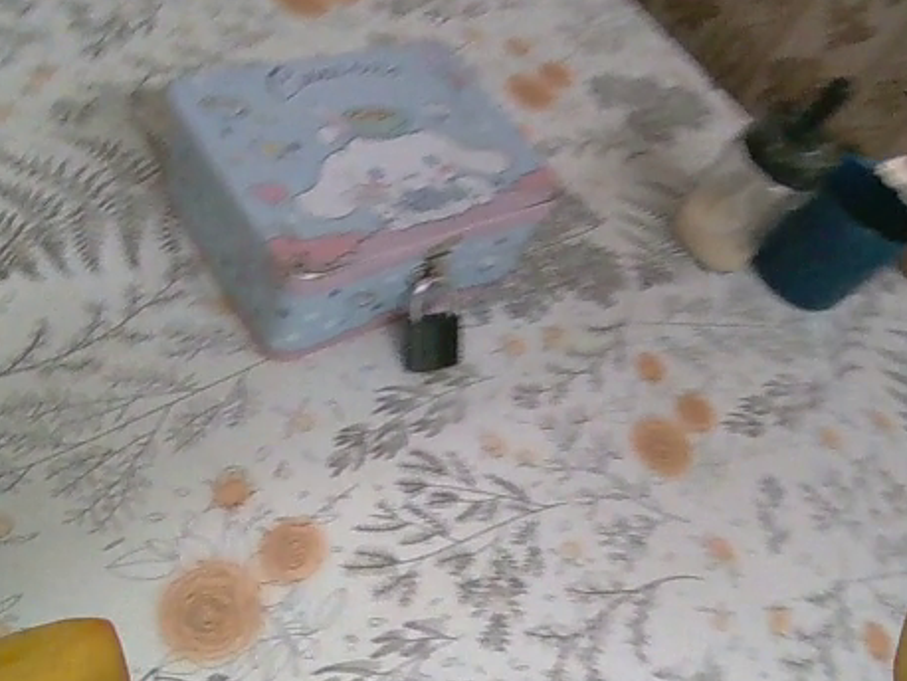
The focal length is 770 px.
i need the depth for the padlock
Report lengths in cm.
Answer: The padlock has a depth from the camera of 40.7 centimetres.
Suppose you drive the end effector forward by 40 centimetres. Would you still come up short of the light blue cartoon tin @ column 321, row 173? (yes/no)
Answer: no
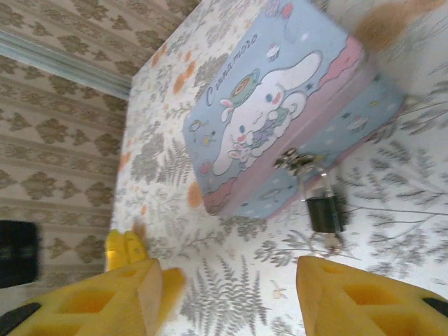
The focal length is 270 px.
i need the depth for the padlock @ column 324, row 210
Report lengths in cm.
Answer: The padlock @ column 324, row 210 has a depth from the camera of 21.7 centimetres.
